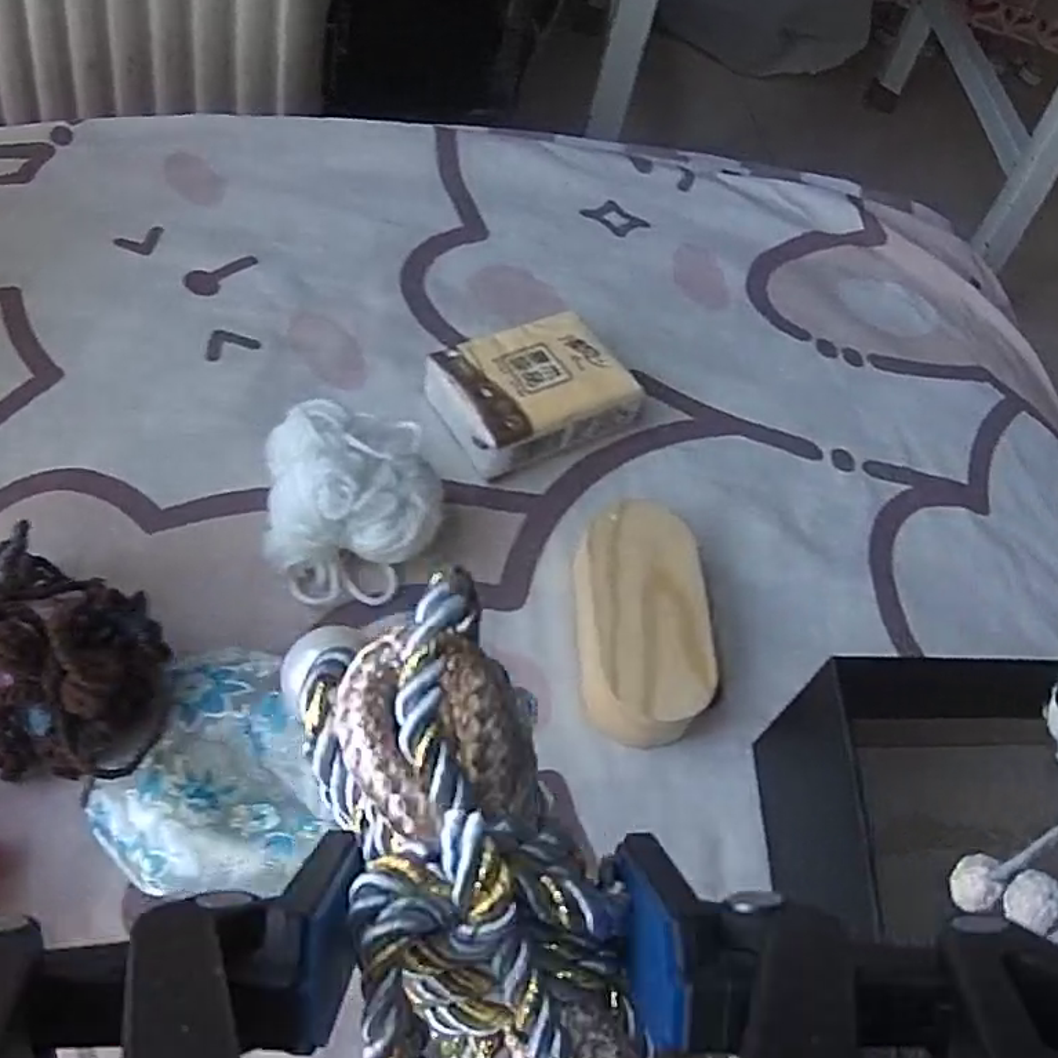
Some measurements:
Reading the image line by line, starting at the top like a page of text, which of the wooden oval block at pixel (644, 632) or the tissue pack comes later?
Options: the wooden oval block | the tissue pack
the wooden oval block

In a mirrored, selfie-style preview of this shot, which way from the pale yarn ball is the tissue pack: right or left?
Options: right | left
left

If this photo were rotated a quarter turn anticlockwise, which part would the pale yarn ball end up in, bottom or top?
Options: top | bottom
bottom

After a horizontal flip of the picture, which one should I tell a viewer is the rightmost, the tissue pack or the floral pouch?
Options: the floral pouch | the tissue pack
the floral pouch

In a horizontally flipped copy of this photo, which side would the floral pouch be on compared with the wooden oval block at pixel (644, 632), left or right?
Options: right | left
right

With image rows numbered from the top starting at zero, is the row number of the tissue pack larger than that of the wooden oval block at pixel (644, 632)?
Options: no | yes
no

